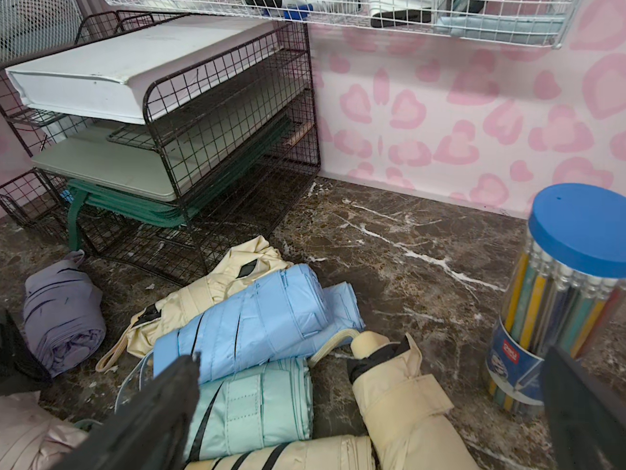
### With pixel columns counted from the left edge, is the centre column minus the blue lid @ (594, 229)'s column negative or positive?
A: negative B: positive
A

### Sorting the image centre and the blue lid by x descending, which comes first, the centre or the object?
A: the object B: the centre
A

